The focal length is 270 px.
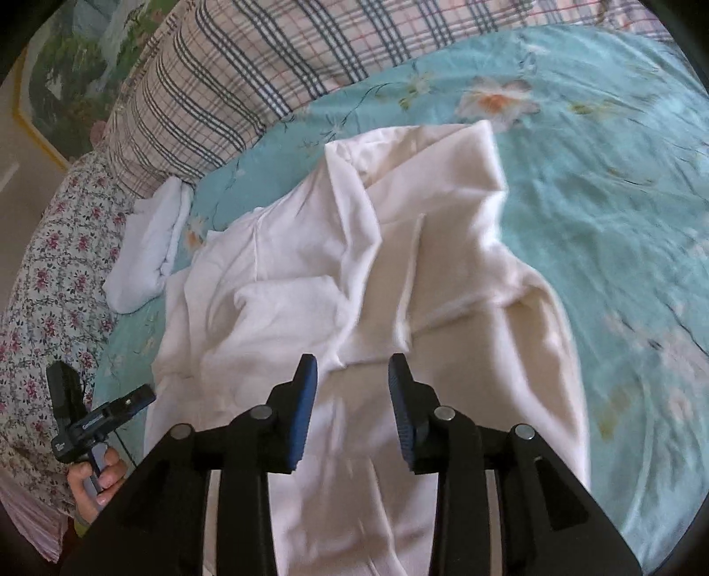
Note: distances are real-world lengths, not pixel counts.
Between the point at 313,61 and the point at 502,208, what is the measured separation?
0.39m

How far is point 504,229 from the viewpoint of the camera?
0.557 ft

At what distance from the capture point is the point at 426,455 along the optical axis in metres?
0.06

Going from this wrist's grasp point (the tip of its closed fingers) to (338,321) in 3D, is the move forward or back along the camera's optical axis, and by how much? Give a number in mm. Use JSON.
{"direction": "forward", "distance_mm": 78}

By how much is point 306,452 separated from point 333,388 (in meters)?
0.05

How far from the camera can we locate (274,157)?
0.43m

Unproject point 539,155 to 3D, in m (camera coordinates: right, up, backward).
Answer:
(0.164, 0.120, -0.174)

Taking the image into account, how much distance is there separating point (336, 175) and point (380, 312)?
0.475 feet

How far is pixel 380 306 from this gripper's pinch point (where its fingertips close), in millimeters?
73

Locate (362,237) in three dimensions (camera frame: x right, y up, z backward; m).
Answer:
(0.009, 0.047, -0.231)

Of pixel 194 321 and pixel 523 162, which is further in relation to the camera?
pixel 194 321

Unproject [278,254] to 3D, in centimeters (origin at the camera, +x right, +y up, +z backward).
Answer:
(-7.3, 3.7, -26.2)

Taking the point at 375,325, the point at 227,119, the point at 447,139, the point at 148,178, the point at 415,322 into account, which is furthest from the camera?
the point at 148,178

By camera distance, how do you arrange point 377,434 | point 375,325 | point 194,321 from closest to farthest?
point 377,434 < point 375,325 < point 194,321

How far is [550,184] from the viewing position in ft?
0.52

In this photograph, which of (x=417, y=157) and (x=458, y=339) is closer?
(x=458, y=339)

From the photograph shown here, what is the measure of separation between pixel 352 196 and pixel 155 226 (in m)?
0.56

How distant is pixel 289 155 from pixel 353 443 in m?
0.42

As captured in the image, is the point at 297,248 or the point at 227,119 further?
the point at 227,119

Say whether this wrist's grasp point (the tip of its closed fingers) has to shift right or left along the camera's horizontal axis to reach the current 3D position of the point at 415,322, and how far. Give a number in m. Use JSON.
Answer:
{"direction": "right", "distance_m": 0.038}

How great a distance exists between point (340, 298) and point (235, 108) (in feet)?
1.56

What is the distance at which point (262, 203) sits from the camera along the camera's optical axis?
39.8 cm

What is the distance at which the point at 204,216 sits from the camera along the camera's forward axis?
49.8cm

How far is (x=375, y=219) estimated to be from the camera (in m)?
0.23

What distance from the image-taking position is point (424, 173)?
23.0cm

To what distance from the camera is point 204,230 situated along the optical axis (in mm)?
476

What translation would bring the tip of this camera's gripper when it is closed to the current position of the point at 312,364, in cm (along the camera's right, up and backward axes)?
(-1.8, 0.6, 1.8)
